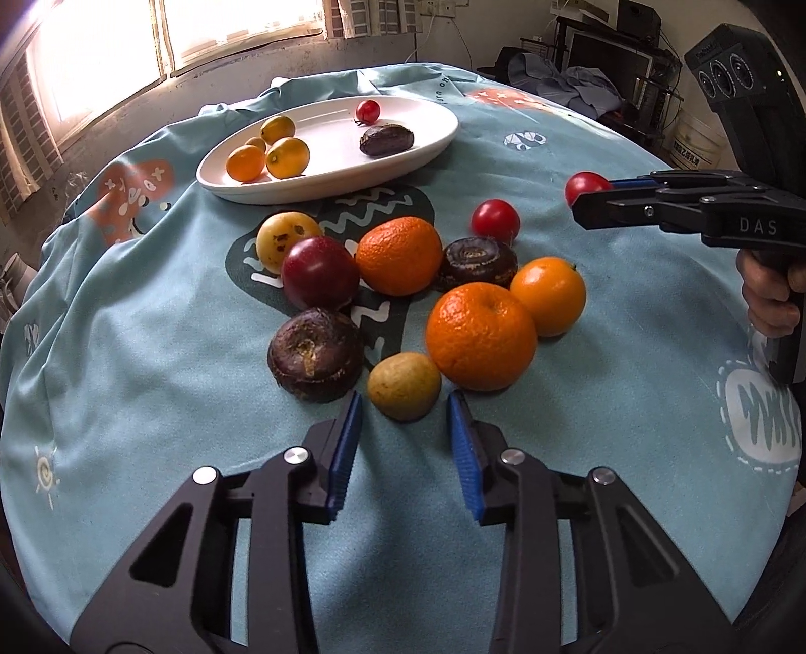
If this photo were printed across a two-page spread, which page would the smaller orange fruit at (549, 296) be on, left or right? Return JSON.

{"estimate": "right"}

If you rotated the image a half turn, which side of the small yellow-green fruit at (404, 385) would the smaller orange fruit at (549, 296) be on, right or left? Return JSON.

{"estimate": "left"}

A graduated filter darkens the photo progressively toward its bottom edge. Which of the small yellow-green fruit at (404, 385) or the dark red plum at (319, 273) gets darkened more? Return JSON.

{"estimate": "the small yellow-green fruit"}

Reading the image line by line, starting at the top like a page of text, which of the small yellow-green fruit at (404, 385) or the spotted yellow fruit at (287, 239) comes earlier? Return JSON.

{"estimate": "the spotted yellow fruit"}

